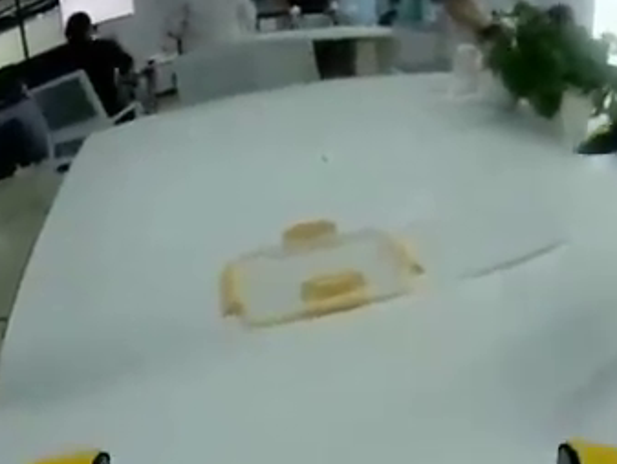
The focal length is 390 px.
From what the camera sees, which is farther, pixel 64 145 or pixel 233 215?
pixel 64 145

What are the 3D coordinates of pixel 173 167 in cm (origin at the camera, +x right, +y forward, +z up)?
(-25.2, 68.7, 12.2)

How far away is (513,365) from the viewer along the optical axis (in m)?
0.28

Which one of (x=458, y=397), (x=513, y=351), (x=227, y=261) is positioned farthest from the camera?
(x=227, y=261)

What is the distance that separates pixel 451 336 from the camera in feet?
1.04

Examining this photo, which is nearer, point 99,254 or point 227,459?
point 227,459

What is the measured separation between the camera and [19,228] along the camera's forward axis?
2.21m

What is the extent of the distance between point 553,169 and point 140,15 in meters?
4.19

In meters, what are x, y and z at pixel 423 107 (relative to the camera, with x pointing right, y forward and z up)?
(0.280, 0.901, 0.314)

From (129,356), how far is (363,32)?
3.46m

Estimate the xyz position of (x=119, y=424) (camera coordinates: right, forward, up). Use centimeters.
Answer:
(-16.0, 26.5, -15.3)

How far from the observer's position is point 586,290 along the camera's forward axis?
34.3 cm

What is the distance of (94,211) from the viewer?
0.58 m

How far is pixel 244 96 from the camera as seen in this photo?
112.2cm

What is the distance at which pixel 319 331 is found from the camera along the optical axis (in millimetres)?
339

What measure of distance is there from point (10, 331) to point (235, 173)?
0.42 metres

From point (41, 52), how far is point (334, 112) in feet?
14.91

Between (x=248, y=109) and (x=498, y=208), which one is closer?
(x=498, y=208)

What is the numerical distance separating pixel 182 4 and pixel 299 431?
96.31 inches

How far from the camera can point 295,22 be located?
3.83m

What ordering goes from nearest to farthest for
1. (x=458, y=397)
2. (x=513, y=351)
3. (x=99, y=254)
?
(x=458, y=397), (x=513, y=351), (x=99, y=254)

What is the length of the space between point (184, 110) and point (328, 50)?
2894 mm

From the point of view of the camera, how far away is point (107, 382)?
30.2 centimetres
